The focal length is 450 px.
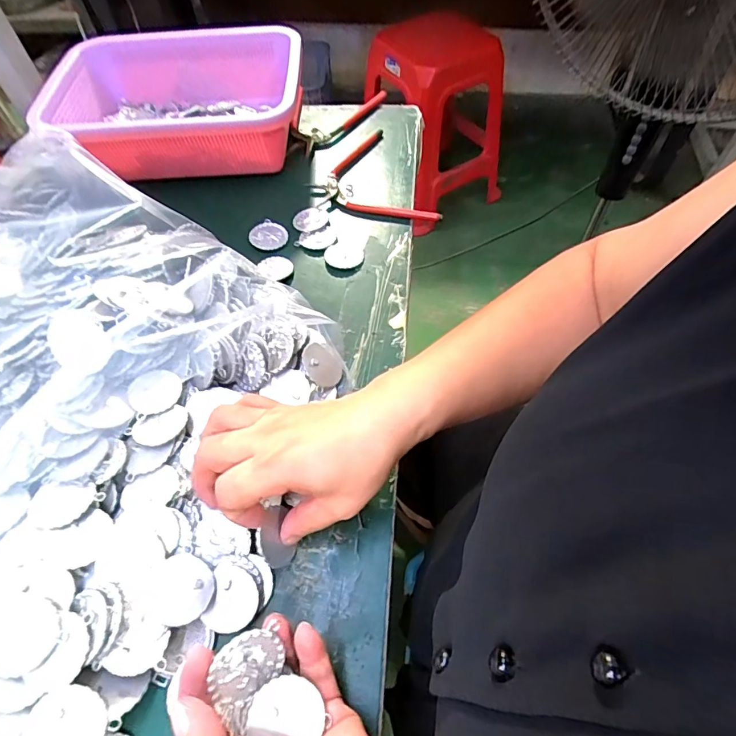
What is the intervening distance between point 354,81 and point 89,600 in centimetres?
212.3

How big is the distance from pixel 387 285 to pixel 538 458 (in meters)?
0.258

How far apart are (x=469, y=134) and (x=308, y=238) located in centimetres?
136.7

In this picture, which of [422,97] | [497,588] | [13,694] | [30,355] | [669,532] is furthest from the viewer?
[422,97]

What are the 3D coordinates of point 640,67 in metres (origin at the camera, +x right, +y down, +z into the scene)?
(0.330, -0.364, 0.557)

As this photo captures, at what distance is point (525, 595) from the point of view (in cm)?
17.3

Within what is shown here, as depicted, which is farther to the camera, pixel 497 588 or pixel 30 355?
pixel 30 355

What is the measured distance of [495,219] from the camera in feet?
5.365

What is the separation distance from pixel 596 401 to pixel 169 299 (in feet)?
1.001

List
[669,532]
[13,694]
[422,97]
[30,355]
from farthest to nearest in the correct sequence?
1. [422,97]
2. [30,355]
3. [13,694]
4. [669,532]

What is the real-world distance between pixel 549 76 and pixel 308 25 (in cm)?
102.1

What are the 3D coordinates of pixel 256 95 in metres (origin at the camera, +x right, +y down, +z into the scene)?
(-0.137, -0.334, 0.571)

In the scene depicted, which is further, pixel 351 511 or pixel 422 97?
pixel 422 97

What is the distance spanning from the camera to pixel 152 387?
0.341m

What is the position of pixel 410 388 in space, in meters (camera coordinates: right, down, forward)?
(0.026, 0.013, 0.277)

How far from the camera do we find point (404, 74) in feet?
3.946

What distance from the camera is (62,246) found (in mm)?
386

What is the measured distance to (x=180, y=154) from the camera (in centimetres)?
48.4

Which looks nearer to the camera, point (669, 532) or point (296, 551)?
point (669, 532)

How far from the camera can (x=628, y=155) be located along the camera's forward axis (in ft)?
2.297

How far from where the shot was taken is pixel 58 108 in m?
0.475

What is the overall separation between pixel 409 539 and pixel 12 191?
2.872 feet

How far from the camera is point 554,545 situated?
17.2cm
